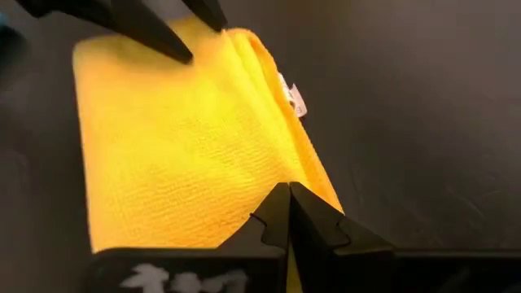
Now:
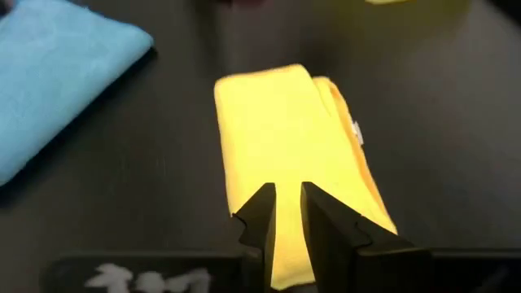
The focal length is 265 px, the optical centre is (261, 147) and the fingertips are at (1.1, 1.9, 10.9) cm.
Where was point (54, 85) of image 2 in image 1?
out of view
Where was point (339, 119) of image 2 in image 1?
[266, 83]
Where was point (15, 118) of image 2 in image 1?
out of view
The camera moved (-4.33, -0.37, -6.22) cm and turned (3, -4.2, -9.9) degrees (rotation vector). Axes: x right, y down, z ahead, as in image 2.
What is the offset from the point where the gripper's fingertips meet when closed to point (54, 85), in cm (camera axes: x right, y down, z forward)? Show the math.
Match in image 1: out of view, so can't triangulate
Estimated depth ≈ 21.4 cm
Right of the camera ≈ -17.0 cm
Down from the camera ≈ -5.1 cm
From the fingertips = (right, down, depth) − fingertips = (-17.0, -5.1, 21.4) − (1.1, 1.9, 10.9) = (-18.1, -7.0, 10.5) cm
If I closed now, would that point be between the fingertips? no
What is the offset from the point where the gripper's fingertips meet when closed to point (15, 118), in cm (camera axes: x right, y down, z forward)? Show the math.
Match in image 1: out of view, so can't triangulate
Estimated depth ≈ 19.6 cm
Right of the camera ≈ -18.5 cm
Down from the camera ≈ -2.2 cm
From the fingertips = (right, down, depth) − fingertips = (-18.5, -2.2, 19.6) − (1.1, 1.9, 10.9) = (-19.6, -4.1, 8.7) cm
If I closed now, would that point be between the fingertips? no
